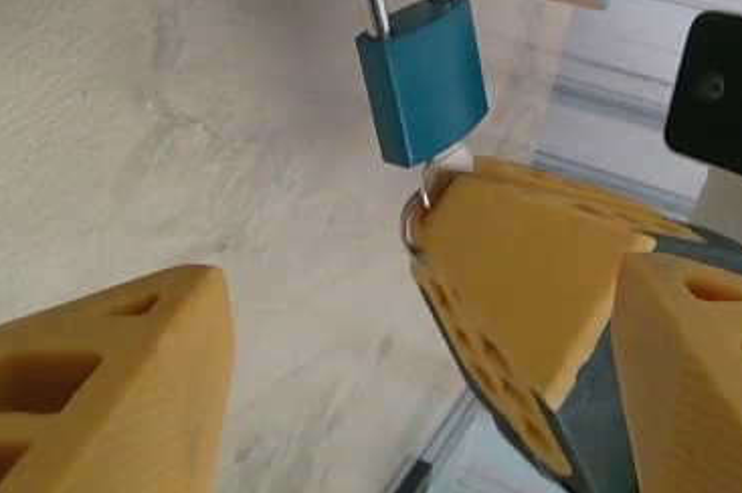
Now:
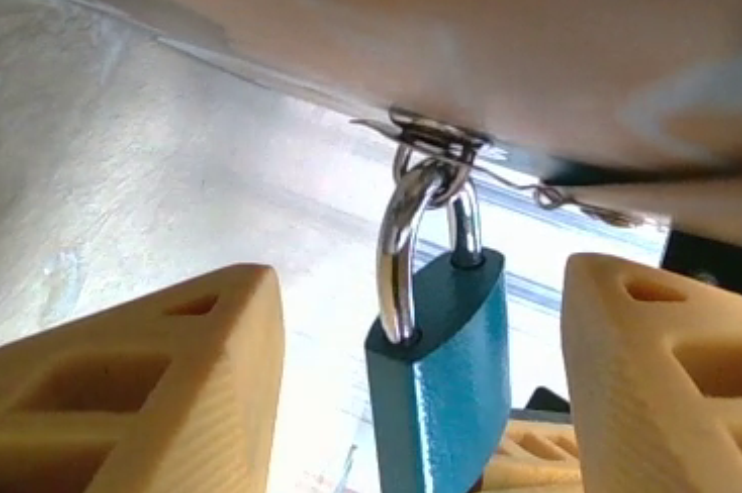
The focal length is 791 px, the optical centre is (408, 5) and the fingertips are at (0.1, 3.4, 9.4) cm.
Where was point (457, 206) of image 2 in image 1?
out of view
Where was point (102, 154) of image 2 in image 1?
out of view
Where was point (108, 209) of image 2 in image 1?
out of view
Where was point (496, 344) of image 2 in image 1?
[463, 51]
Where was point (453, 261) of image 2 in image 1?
[431, 0]
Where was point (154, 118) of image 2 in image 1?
out of view
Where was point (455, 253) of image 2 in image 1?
out of view
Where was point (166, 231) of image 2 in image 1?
[247, 29]
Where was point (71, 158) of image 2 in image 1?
out of view
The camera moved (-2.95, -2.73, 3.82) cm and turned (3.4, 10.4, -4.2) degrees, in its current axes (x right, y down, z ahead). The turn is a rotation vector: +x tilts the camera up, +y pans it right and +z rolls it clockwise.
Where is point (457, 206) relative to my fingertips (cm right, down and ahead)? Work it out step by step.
Match in image 1: out of view, so can't triangulate
Estimated depth: about 10.2 cm
Right of the camera = (x - centre x) * depth / focal length = (457 - 408) * 10.2 / 791 = 0.6 cm
Down from the camera = (y - centre y) * depth / focal length = (206 - 5) * 10.2 / 791 = 2.6 cm
Offset = (right, down, depth) - fingertips = (0.6, 2.6, 10.2) - (0.1, 3.4, 9.4) = (0.5, -0.8, 0.8) cm
Between the fingers? maybe
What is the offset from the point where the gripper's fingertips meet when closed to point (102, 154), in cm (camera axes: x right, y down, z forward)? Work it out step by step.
Match in image 1: out of view, so can't triangulate
Estimated depth: about 10.8 cm
Right of the camera = (x - centre x) * depth / focal length = (102 - 408) * 10.8 / 791 = -4.2 cm
Down from the camera = (y - centre y) * depth / focal length = (154 - 5) * 10.8 / 791 = 2.0 cm
Offset = (right, down, depth) - fingertips = (-4.2, 2.0, 10.8) - (0.1, 3.4, 9.4) = (-4.3, -1.4, 1.4) cm
Between the fingers? no
